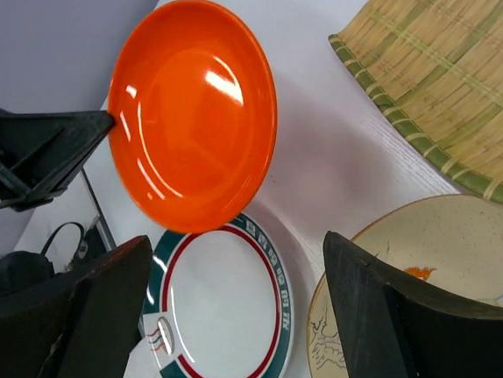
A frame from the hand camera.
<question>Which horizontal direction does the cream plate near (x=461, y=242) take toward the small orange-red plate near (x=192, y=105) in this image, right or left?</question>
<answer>left</answer>
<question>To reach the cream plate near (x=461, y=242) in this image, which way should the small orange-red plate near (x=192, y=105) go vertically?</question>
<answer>down</answer>
